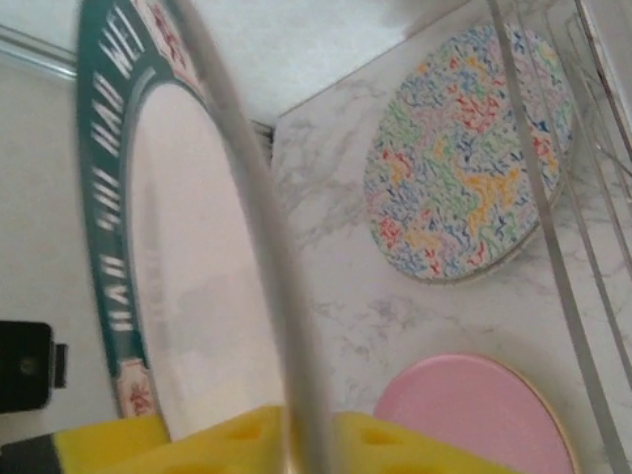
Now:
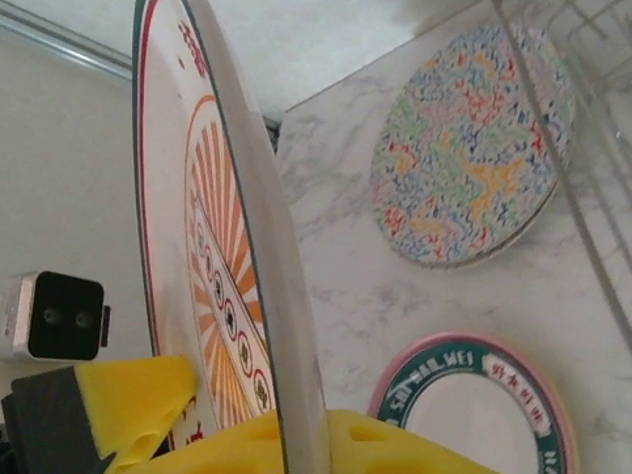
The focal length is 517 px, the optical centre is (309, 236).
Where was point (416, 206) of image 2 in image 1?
[412, 218]
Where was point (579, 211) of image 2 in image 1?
[580, 225]
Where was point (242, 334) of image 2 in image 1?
hidden
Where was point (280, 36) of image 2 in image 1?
[267, 42]
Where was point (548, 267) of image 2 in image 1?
[549, 284]
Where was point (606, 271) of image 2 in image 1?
[610, 290]
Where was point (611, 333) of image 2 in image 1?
[617, 356]
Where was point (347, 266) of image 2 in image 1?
[344, 278]
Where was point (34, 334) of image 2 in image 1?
moved
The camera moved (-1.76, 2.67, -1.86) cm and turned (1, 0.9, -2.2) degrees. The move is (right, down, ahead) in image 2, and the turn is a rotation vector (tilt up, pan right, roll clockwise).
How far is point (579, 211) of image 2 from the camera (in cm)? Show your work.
Match in image 1: (580, 225)
Lens distortion: small
Without the rotation = (580, 225) rotated by (-1, -0.9, 2.2) degrees = (570, 244)
Shift in y = 244 - 211 = 33 px
Pixels from centre = 244 - 236 = 8 px
Depth = (focal length * move down - pixels from centre * move ahead) / shift = (517 * 2.67 - 8 * (-1.86)) / 33 = (1380.39 - (-14.88)) / 33 = 1395.27 / 33 = 42.3 cm
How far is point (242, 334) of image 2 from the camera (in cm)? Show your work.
Match in image 1: hidden, so can't triangulate
Depth by eye ≈ 14.1 cm
